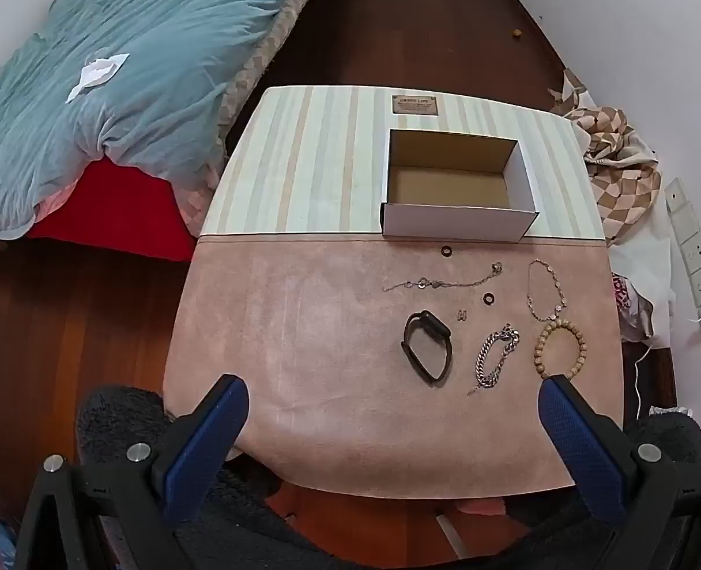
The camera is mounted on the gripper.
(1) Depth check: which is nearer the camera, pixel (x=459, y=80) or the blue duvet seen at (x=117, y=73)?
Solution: The blue duvet seen at (x=117, y=73).
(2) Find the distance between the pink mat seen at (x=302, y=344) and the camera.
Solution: 15.2 inches.
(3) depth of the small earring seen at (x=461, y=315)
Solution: 15.1 inches.
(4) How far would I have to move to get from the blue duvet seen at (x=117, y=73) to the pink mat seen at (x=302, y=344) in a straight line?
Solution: 19.9 inches.
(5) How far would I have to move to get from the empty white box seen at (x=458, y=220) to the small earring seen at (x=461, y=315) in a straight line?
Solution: 4.2 inches.
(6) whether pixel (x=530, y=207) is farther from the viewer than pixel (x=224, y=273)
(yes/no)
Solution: No.
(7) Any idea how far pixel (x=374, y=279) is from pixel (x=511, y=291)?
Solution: 6.5 inches.
